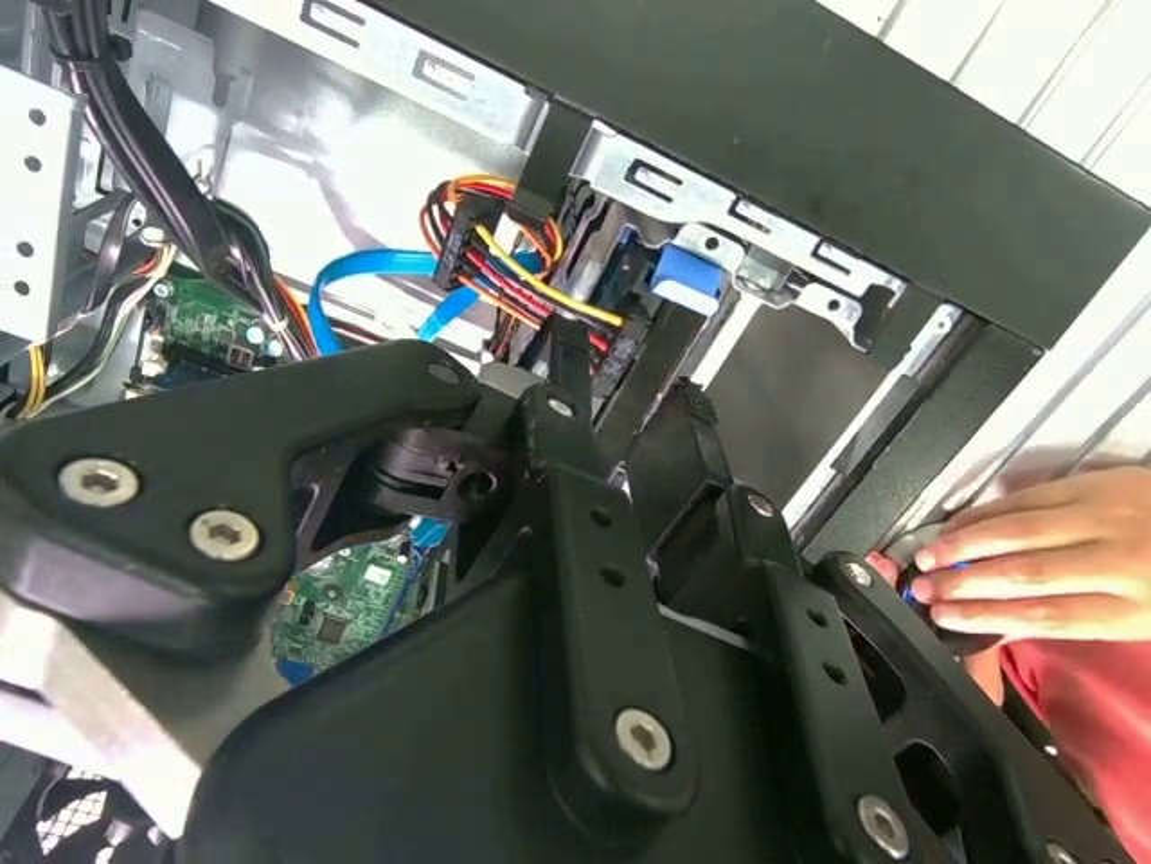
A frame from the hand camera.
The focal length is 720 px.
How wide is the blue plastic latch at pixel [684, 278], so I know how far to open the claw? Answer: About 1.7 centimeters
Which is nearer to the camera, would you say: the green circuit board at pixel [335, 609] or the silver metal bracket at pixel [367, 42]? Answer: The silver metal bracket
